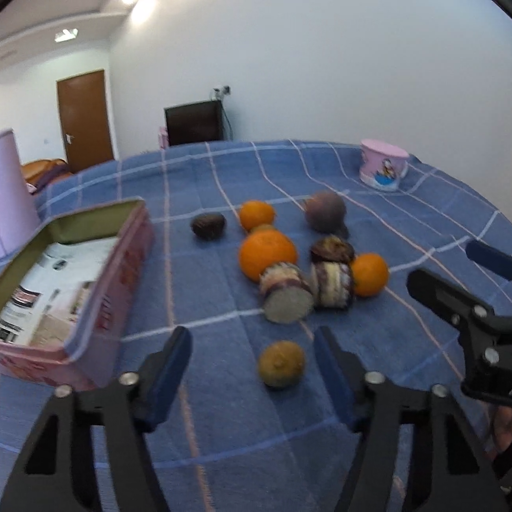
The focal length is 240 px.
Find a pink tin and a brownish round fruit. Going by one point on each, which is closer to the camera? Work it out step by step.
Pink tin: at (384, 162), depth ≈ 37.0 cm
Brownish round fruit: at (281, 361), depth ≈ 11.9 cm
Comparison: 11.9 < 37.0
Answer: brownish round fruit
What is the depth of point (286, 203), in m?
0.33
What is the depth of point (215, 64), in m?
1.31
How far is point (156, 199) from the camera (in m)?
0.35
